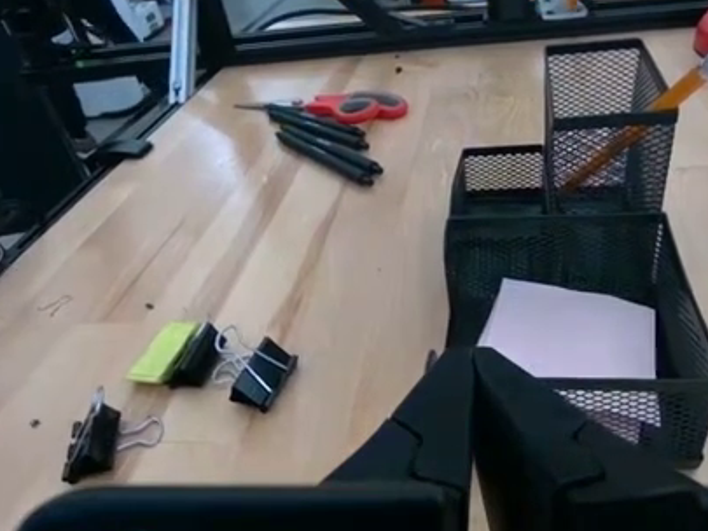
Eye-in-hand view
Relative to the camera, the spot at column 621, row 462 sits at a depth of 58 millimeters.
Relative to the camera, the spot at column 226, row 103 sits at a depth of 629 millimeters.
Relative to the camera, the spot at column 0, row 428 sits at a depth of 302 millimeters.
